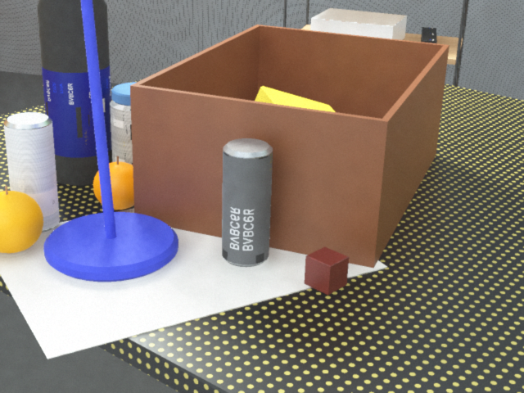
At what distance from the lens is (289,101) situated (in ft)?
3.502

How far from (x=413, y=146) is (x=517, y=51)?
3.036 m

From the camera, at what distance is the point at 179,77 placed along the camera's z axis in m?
1.025

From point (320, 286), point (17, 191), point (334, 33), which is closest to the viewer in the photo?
point (320, 286)

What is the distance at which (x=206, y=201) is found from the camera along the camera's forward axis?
944 millimetres

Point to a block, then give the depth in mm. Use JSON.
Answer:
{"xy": [326, 270], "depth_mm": 829}

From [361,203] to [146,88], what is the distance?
0.275 meters

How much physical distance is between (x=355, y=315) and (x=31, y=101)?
3565mm

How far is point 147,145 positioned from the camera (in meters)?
0.945

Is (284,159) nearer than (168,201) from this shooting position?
Yes

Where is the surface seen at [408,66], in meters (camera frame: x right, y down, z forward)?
(0.218, -0.192, 1.199)

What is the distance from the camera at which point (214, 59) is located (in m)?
1.117

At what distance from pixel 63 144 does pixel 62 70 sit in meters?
0.101

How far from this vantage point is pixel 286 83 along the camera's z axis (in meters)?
1.279

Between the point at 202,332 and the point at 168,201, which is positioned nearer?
the point at 202,332

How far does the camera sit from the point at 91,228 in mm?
925

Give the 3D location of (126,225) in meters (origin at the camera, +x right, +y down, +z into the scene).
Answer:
(-0.157, 0.034, 0.936)

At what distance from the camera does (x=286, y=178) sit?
89.5 centimetres
